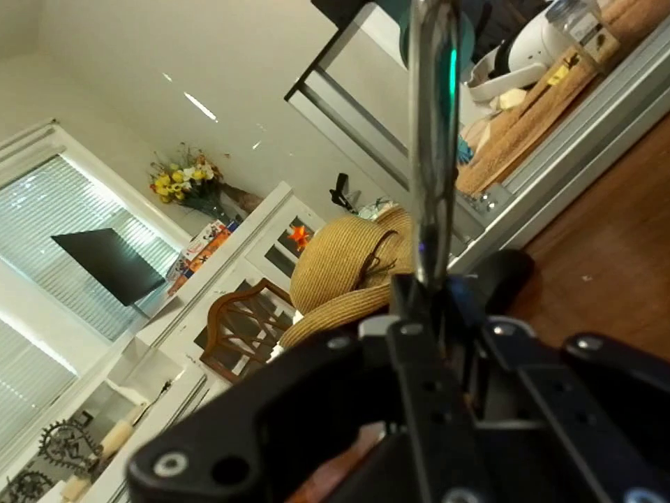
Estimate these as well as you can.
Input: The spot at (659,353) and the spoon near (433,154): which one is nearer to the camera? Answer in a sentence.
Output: Of the spot at (659,353) and the spoon near (433,154), the lower depth value goes to the spoon near (433,154).
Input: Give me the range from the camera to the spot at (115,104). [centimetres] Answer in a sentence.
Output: In this image, the depth of the spot at (115,104) is roughly 258.2 cm.
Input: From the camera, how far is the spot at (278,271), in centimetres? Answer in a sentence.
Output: The z-distance from the camera to the spot at (278,271) is 217.8 cm.
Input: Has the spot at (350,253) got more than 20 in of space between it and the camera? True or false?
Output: true
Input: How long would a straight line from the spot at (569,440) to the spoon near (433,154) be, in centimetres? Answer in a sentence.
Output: The estimated distance from the spoon near (433,154) to the spot at (569,440) is 8.3 cm.
